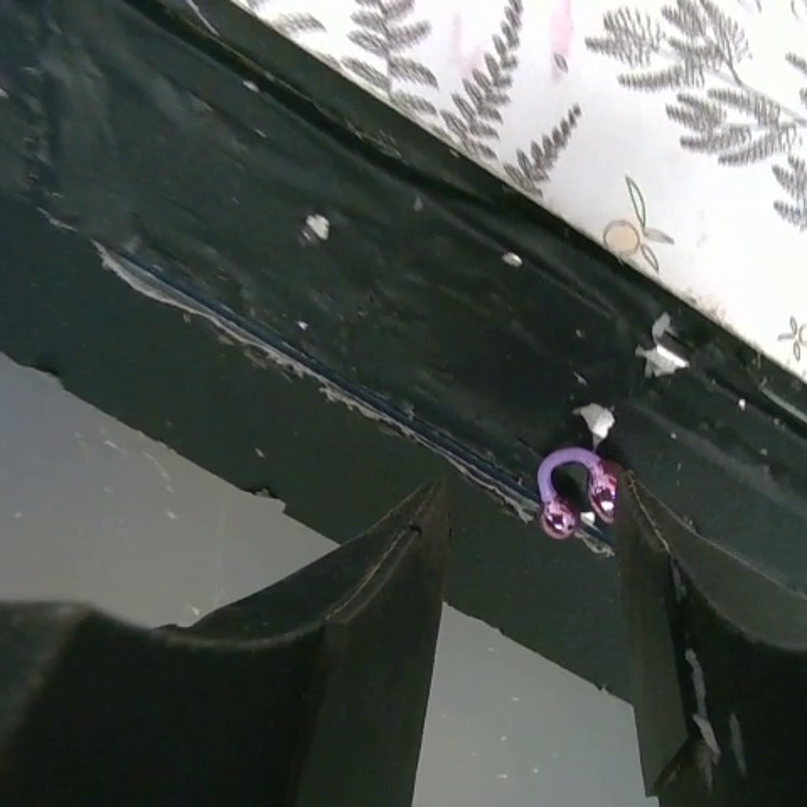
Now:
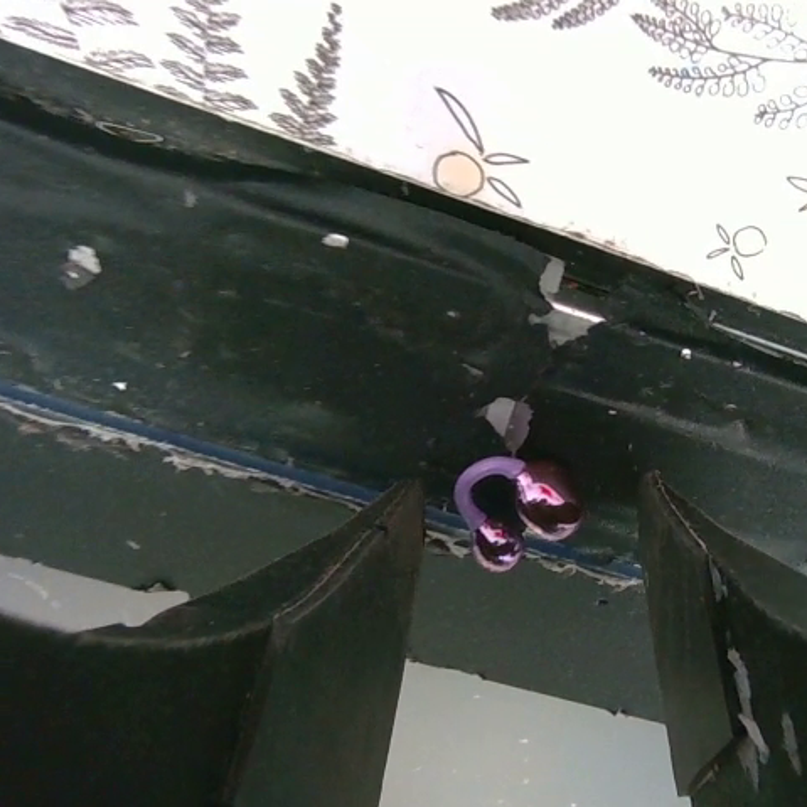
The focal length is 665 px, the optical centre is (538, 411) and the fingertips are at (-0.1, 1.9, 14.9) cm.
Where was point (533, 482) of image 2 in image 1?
[604, 473]
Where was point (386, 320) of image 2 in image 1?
[527, 326]
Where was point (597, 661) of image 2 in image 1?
[599, 638]
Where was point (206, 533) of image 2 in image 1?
[324, 456]
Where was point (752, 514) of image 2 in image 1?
[756, 541]
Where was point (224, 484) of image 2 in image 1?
[357, 420]
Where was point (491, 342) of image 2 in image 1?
[600, 361]
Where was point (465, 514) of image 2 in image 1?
[542, 487]
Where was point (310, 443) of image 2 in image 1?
[433, 405]
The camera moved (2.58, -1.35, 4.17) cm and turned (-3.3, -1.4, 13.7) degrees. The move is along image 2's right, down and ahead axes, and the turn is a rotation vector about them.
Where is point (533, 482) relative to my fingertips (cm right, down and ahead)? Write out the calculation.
Match in image 1: (604, 473)
Lens distortion: small
Without the rotation = (604, 473) rotated by (3.3, 1.4, -13.7) degrees = (628, 416)
Parallax in x = 628 - 533 = 95 px
Pixels from centre = 628 - 538 = 90 px
Depth = (focal length * move right - pixels from centre * move ahead) / parallax = (665 * 2.58 - 90 * 4.17) / 95 = (1715.7 - 375.3) / 95 = 1340.4 / 95 = 14.1 cm
Right of the camera = (x - centre x) * depth / focal length = (533 - 538) * 14.1 / 665 = -0.1 cm
Down from the camera = (y - centre y) * depth / focal length = (482 - 411) * 14.1 / 665 = 1.5 cm
Offset = (right, down, depth) - fingertips = (-0.1, 1.5, 14.1) - (-0.1, 1.9, 14.9) = (0.0, -0.4, -0.8) cm
Would the fingertips close on that exact spot? yes
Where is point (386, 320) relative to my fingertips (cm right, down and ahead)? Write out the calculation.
Match in image 1: (527, 326)
Lens distortion: small
Without the rotation = (527, 326) rotated by (3.3, 1.4, -13.7) degrees = (519, 290)
Parallax in x = 519 - 386 = 133 px
Pixels from centre = 519 - 538 = -19 px
Depth = (focal length * move right - pixels from centre * move ahead) / parallax = (665 * 2.58 - (-19) * 4.17) / 133 = (1715.7 - (-79.23)) / 133 = 1794.93 / 133 = 13.5 cm
Right of the camera = (x - centre x) * depth / focal length = (386 - 538) * 13.5 / 665 = -3.1 cm
Down from the camera = (y - centre y) * depth / focal length = (320 - 411) * 13.5 / 665 = -1.8 cm
Offset = (right, down, depth) - fingertips = (-3.1, -1.8, 13.5) - (-0.1, 1.9, 14.9) = (-3.0, -3.7, -1.4) cm
Would the fingertips close on that exact spot? no
